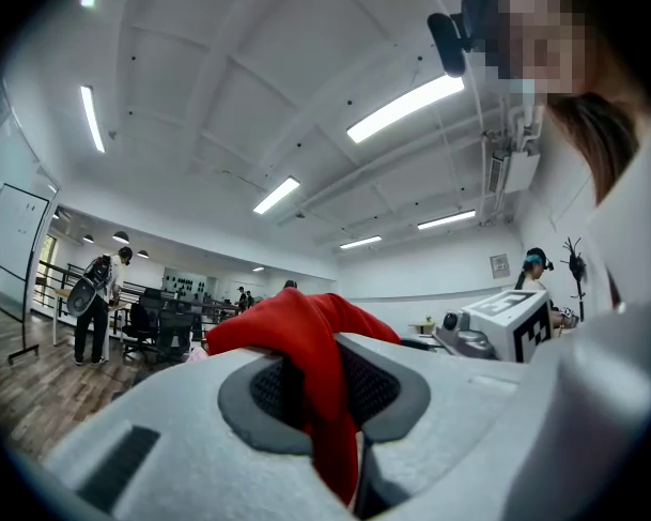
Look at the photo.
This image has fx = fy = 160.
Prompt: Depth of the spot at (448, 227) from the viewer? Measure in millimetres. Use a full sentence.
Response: The spot at (448, 227) is at a depth of 3720mm.

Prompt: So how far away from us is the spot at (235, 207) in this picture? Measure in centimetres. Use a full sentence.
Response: The estimated depth of the spot at (235, 207) from the camera is 372.7cm.

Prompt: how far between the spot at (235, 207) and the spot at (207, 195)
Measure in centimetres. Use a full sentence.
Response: A string stretched from the spot at (235, 207) to the spot at (207, 195) would measure 76.1cm.

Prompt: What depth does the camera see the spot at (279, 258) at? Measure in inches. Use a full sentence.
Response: Seen from the camera, the spot at (279, 258) lies at a depth of 177.5in.

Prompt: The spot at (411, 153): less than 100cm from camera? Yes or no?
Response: no

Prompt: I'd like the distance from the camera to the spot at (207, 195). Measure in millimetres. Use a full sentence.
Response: The depth of the spot at (207, 195) is 3219mm.

